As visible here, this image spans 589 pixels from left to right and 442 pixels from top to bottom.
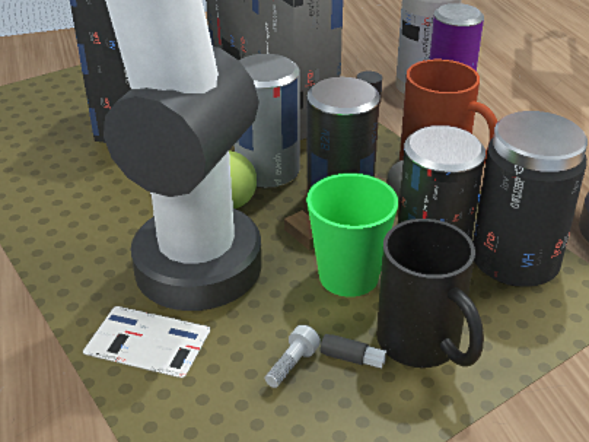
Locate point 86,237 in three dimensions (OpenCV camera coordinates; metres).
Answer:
(-0.192, 0.014, 0.735)

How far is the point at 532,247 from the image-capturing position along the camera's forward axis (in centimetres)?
64.2

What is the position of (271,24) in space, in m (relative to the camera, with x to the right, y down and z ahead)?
(-0.024, -0.207, 0.813)

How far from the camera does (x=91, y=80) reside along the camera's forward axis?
2.673 ft

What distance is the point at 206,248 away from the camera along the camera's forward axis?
0.65m

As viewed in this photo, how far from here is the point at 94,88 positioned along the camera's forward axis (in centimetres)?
81.9

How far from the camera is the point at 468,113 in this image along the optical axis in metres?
0.76

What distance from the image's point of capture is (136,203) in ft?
2.54

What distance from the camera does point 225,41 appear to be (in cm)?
92.9

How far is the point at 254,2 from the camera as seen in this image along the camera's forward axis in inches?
32.69

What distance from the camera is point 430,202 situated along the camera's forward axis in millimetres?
631
